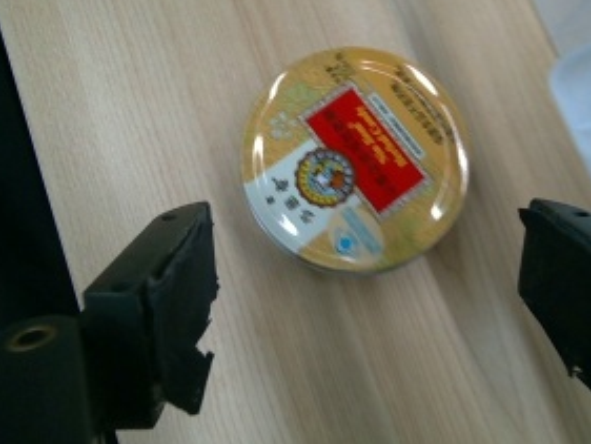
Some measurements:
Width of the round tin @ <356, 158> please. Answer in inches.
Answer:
2.6 in
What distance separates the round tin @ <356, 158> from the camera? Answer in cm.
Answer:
13.6 cm
